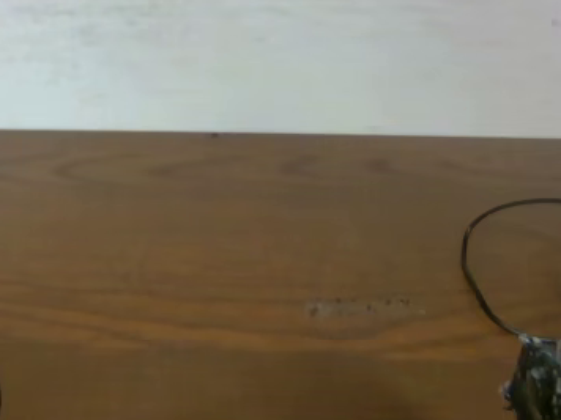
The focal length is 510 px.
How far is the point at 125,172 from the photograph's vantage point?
1.722 feet

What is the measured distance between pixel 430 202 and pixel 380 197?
0.046 m

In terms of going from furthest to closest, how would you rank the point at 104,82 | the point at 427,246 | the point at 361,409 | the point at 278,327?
the point at 104,82 → the point at 427,246 → the point at 278,327 → the point at 361,409

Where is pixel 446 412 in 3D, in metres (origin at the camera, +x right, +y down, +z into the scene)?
(0.093, 0.114, 0.291)

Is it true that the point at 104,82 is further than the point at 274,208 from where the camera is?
Yes

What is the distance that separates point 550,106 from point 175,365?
52.5cm

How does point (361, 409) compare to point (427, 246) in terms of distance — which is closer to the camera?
point (361, 409)

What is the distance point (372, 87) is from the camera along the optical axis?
0.597m

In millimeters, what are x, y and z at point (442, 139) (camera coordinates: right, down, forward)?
(188, -83, 614)

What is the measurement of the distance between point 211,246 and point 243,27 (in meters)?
0.274

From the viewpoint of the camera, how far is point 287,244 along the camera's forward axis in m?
0.423

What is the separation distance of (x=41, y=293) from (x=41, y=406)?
0.336ft

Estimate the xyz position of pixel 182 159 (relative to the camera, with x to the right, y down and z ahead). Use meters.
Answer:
(-0.107, -0.055, 0.550)

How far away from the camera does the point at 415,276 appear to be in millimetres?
394

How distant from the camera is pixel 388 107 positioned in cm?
60.8

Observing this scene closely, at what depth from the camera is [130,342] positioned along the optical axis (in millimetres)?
326

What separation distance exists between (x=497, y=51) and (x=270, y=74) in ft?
0.819

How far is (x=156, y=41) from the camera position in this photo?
22.42 inches

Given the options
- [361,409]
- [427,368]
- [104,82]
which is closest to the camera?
[361,409]

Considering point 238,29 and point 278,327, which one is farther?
point 238,29

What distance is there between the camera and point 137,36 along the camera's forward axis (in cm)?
56.6

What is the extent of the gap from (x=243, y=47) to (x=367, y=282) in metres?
0.320

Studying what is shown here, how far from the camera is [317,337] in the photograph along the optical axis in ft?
1.101
